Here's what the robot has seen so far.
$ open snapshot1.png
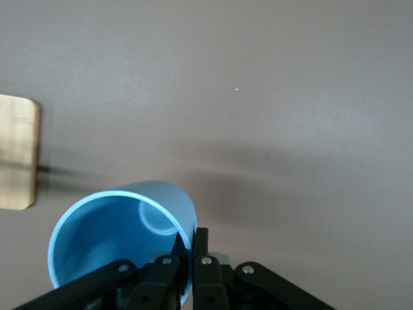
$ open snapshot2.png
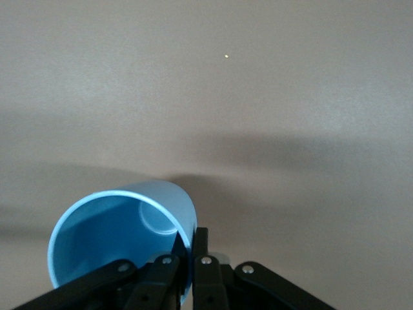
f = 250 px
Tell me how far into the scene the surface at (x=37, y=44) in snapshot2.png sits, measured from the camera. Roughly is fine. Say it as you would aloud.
Twenty-two centimetres
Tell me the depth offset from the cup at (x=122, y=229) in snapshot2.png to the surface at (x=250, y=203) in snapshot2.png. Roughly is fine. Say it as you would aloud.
Six centimetres
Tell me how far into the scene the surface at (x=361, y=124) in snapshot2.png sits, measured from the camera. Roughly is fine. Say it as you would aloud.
Twenty-four centimetres
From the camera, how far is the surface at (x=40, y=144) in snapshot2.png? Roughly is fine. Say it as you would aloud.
Twenty-three centimetres
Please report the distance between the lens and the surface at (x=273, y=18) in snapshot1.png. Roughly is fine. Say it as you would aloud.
Thirty-six centimetres
